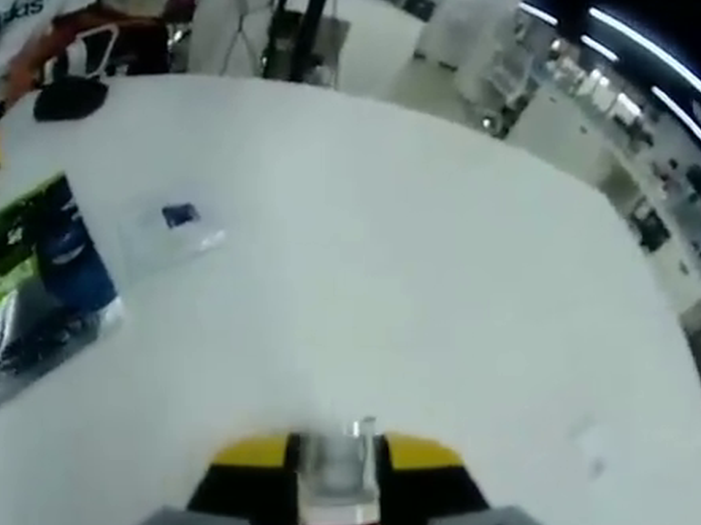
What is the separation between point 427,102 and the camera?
256.3 cm

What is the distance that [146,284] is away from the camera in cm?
16.4

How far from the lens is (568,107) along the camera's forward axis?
6.190ft

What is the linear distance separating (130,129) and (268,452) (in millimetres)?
298

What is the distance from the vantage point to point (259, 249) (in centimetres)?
20.4

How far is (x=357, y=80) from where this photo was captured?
1.68m

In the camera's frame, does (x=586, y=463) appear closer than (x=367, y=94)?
Yes

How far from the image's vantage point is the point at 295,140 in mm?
294

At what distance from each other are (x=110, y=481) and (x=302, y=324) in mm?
134

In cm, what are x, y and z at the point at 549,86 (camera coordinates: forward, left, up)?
(210.2, -163.6, 148.0)

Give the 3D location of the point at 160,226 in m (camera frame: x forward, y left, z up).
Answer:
(0.190, 0.121, 0.026)

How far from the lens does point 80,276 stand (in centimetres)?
14.6

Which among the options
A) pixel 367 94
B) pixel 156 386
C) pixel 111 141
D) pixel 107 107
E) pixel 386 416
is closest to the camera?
pixel 156 386

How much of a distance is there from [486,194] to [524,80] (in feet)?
9.20

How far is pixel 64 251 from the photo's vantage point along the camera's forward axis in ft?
0.49

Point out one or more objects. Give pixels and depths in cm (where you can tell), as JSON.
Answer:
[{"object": "white table", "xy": [433, 279], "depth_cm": 23.8}, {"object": "clear bottle", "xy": [338, 473]}]

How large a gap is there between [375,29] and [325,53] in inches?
12.00

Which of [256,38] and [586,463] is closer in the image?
[586,463]
